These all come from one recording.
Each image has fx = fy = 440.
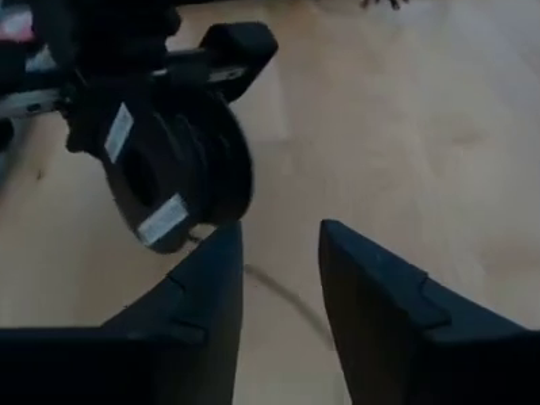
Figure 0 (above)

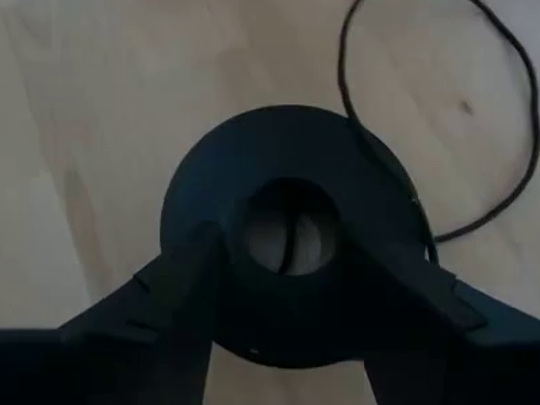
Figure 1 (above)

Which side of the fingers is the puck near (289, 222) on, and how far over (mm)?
Right by 6 mm

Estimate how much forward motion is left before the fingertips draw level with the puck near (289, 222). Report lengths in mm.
30 mm

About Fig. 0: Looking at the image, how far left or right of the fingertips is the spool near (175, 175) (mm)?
Left by 35 mm

